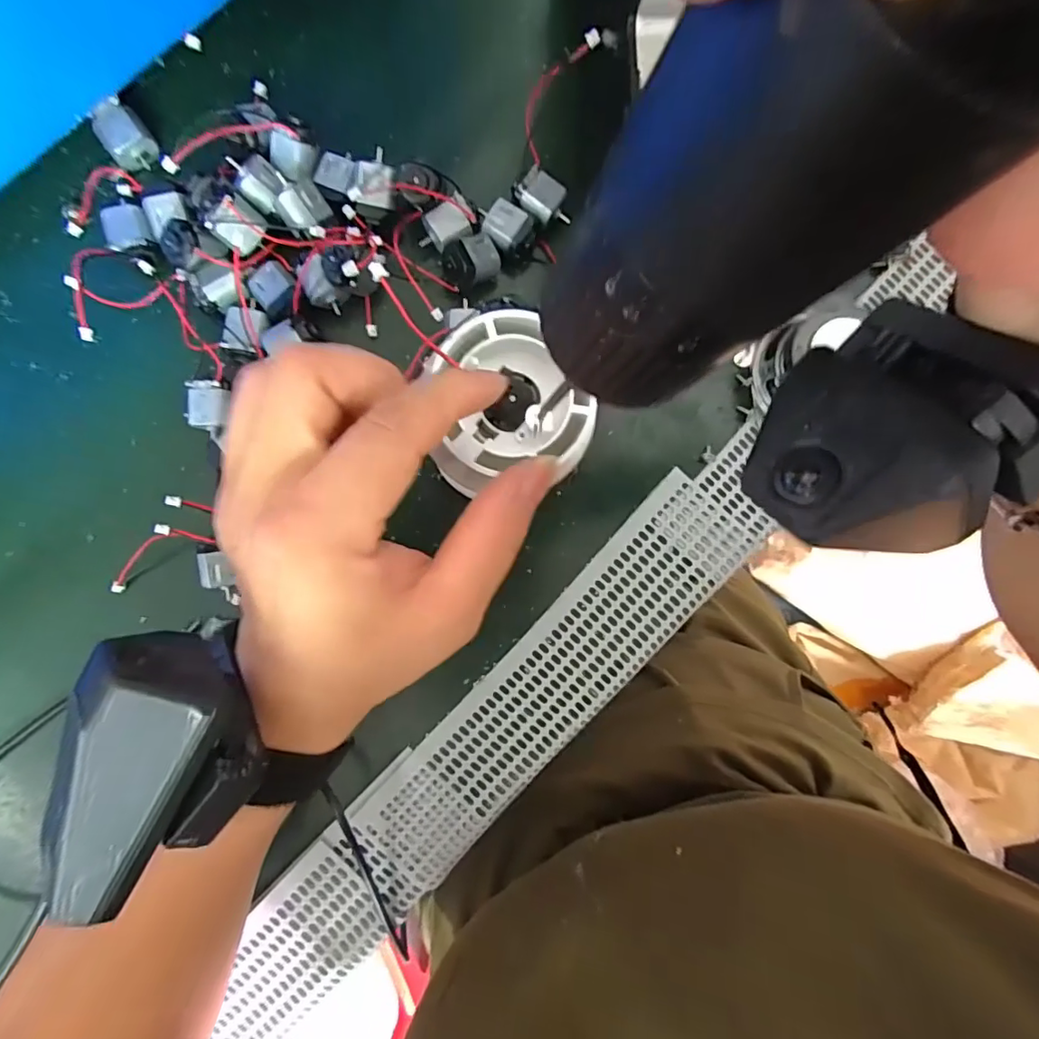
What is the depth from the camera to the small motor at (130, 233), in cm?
24.0
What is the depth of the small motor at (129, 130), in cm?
23.8
